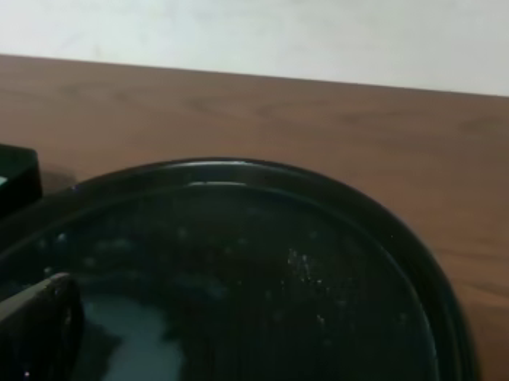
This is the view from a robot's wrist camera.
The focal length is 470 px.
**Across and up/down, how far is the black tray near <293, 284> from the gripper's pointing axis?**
left: 0.010 meters and down: 0.146 meters

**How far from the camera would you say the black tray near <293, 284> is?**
roughly 0.315 meters

